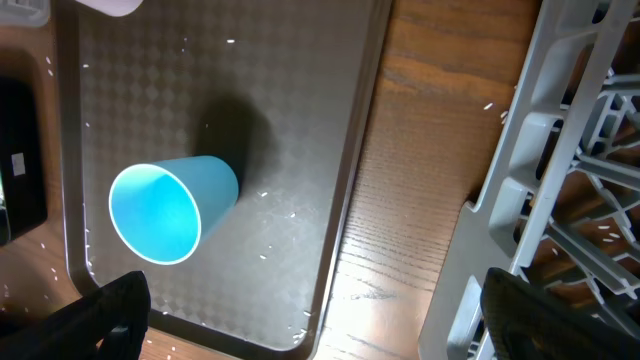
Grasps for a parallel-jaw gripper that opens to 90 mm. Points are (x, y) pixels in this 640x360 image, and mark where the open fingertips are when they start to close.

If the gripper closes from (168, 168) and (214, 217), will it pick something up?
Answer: No

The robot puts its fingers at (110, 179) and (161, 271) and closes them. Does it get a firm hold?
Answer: No

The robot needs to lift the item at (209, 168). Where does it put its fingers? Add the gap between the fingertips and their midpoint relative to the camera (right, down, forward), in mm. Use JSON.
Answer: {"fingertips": [[147, 155], [202, 253]], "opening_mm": 90, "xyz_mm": [-114, 22, 260]}

